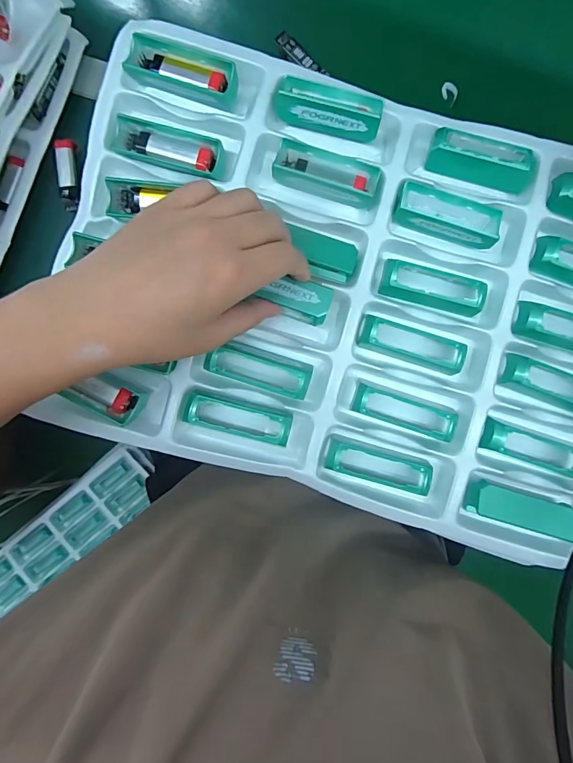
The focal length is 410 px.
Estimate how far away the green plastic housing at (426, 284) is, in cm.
31.1
